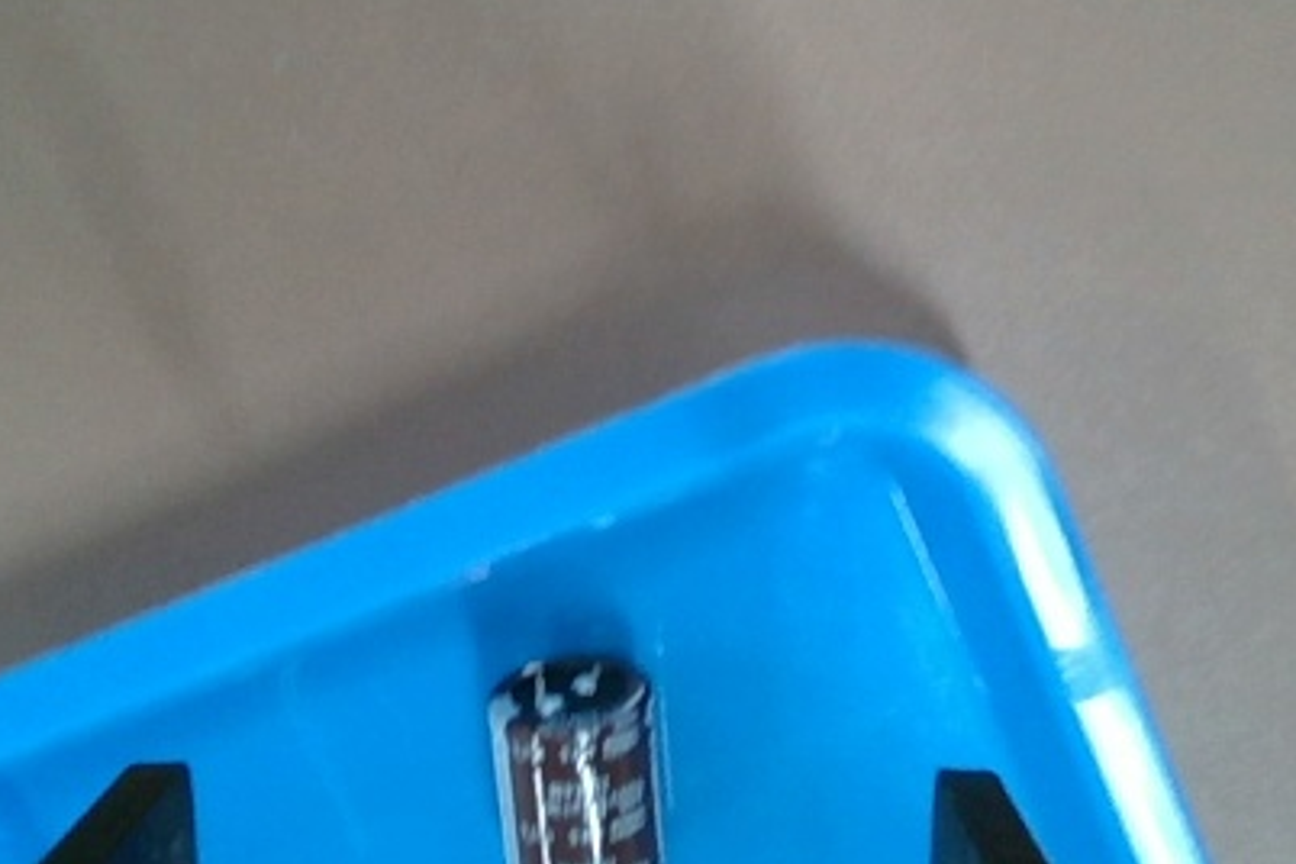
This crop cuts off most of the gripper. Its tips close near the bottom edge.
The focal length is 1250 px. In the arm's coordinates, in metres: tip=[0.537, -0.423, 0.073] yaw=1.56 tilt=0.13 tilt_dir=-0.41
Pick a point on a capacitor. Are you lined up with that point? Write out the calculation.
Capacitor: at (585, 807)
Going straight down, the gripper lands at: (608, 606)
Offset right in the picture ≈ -0.003 m
Offset up in the picture ≈ -0.027 m
Picture right, in the arm's axes = (cos(yaw), sin(yaw)) = (cos(1.56), sin(1.56)) = (0.011, 1.000)
Picture up, in the arm's axes = (-sin(yaw), cos(yaw)) = (-1.000, 0.011)
Move = offset right × picture right + offset up × picture up = -0.003 × (0.011, 1.000) + (-0.027) × (-1.000, 0.011) = (0.027, -0.003) m
New position = tip + move = (0.537, -0.423) + (0.027, -0.003) = (0.564, -0.426) m
Distance to move = √(0.027² + (-0.003)²) = 0.027 m
Lined up (within 0.02 m)? 0.027 ≥ 0.02, so no
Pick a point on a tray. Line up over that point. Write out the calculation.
Tray: at (891, 549)
Going straight down, the gripper lands at: (608, 606)
Offset right in the picture ≈ 0.054 m
Offset up in the picture ≈ 0.012 m
Picture right, in the arm's axes = (cos(yaw), sin(yaw)) = (cos(1.56), sin(1.56)) = (0.011, 1.000)
Picture up, in the arm's axes = (-sin(yaw), cos(yaw)) = (-1.000, 0.011)
Move = offset right × picture right + offset up × picture up = 0.054 × (0.011, 1.000) + 0.012 × (-1.000, 0.011) = (-0.011, 0.054) m
New position = tip + move = (0.537, -0.423) + (-0.011, 0.054) = (0.526, -0.369) m
Distance to move = √((-0.011)² + 0.054²) = 0.055 m
Lined up to begin with (within 0.02 m)? 0.055 ≥ 0.02, so no
